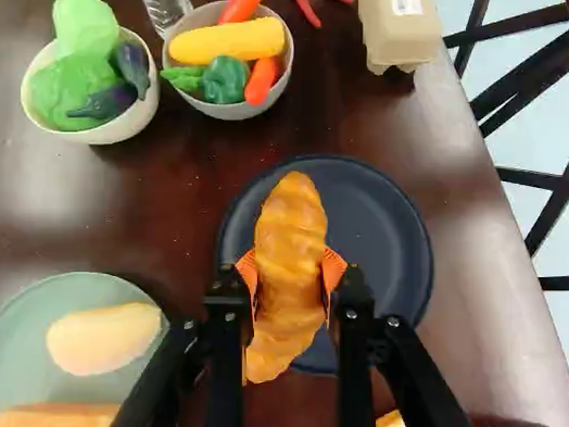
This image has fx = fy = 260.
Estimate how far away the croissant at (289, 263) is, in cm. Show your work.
Actual span: about 13.4 cm
Edge pixels: (283, 369), (296, 172)
Apparent span = sqrt((296 - 283)^2 + (369 - 172)^2) = 197 px
Distance from the camera = focal length * actual span / apparent span = 260 * 13.4 / 197 = 17.7 cm
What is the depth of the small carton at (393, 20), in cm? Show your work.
Actual span: about 9.4 cm
Edge pixels: (363, 25), (436, 13)
Apparent span = sqrt((436 - 363)^2 + (25 - 13)^2) = 74 px
Distance from the camera = focal length * actual span / apparent span = 260 * 9.4 / 74 = 33.0 cm
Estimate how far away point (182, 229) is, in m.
0.333
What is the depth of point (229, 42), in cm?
32.0
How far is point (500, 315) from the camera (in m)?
0.302
